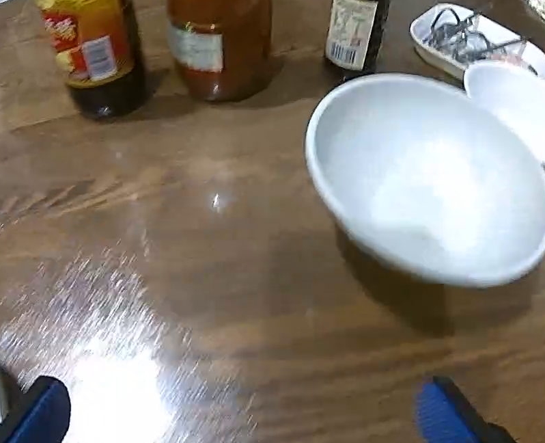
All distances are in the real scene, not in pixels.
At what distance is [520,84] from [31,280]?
38.9 centimetres

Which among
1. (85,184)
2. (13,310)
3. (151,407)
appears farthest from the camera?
(85,184)

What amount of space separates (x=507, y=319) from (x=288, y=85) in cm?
23.5

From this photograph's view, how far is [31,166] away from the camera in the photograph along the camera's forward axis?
0.881 feet

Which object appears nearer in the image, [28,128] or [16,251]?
[16,251]

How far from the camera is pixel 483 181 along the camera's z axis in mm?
243

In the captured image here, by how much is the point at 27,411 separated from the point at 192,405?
11.5cm

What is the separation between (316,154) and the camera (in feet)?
0.67

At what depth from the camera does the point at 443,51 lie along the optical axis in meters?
0.36

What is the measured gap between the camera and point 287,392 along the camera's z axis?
0.623ft

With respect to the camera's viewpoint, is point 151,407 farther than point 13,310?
No

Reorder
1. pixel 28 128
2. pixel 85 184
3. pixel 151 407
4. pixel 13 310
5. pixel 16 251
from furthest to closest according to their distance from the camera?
pixel 28 128 → pixel 85 184 → pixel 16 251 → pixel 13 310 → pixel 151 407

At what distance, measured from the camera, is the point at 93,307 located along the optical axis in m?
0.21

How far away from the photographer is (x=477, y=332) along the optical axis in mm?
212

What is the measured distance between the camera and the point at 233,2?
242mm

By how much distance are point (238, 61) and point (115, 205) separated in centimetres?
12.8

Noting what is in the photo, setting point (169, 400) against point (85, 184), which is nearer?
point (169, 400)

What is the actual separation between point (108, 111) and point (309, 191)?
0.523ft

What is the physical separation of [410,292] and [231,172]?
134mm

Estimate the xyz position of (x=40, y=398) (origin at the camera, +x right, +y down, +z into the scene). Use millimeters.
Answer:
(-57, 42, 84)

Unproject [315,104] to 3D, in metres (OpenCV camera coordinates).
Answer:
(0.033, -0.091, 0.314)

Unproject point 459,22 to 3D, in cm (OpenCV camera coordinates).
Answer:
(19.9, -21.3, 37.8)

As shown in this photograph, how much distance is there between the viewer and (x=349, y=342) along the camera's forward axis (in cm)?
20.6
